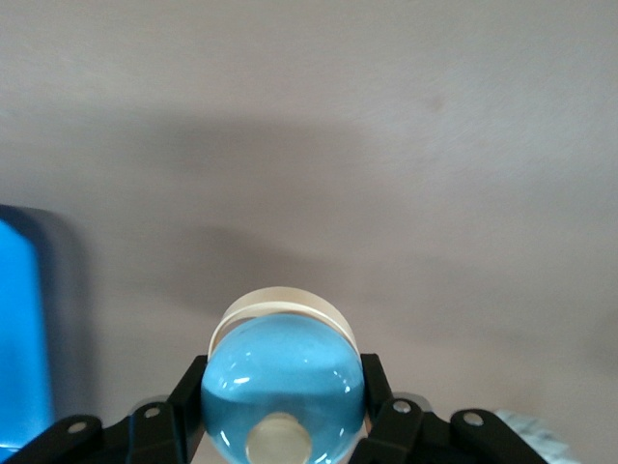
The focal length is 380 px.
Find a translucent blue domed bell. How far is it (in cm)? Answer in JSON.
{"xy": [284, 387], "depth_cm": 11.6}
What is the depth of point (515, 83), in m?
0.22
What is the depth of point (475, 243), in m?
0.25
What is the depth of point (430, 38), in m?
0.22
